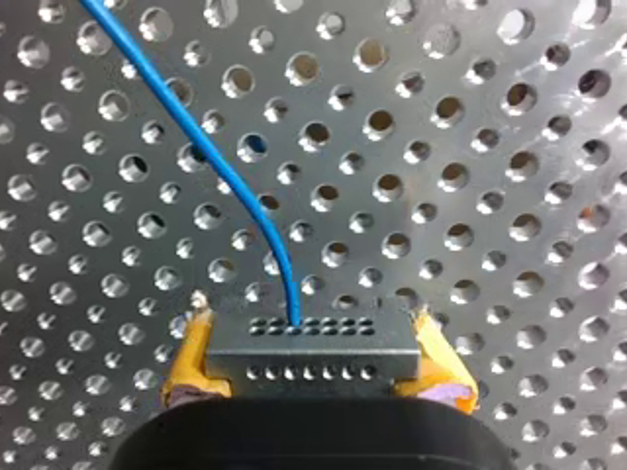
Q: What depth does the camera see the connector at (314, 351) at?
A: around 119 mm
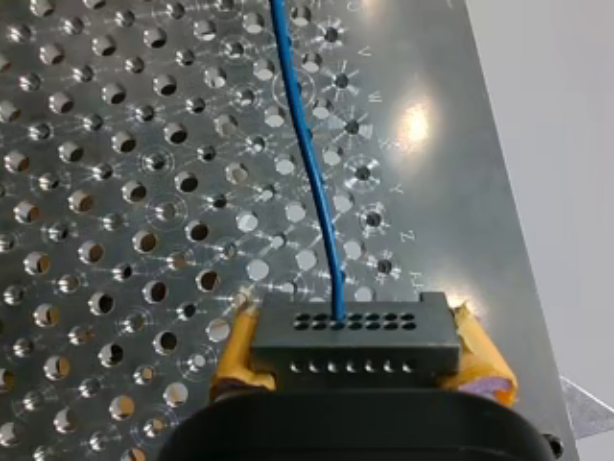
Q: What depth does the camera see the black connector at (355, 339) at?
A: around 117 mm
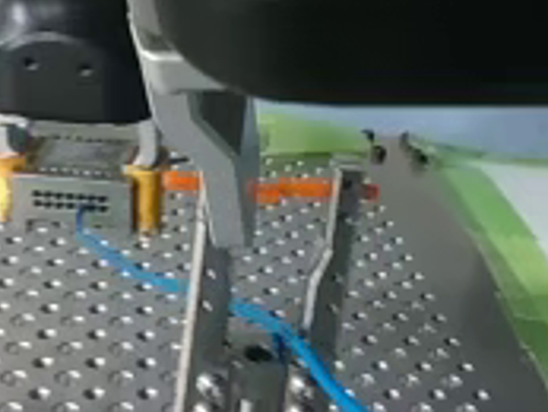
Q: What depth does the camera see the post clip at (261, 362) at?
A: around 196 mm
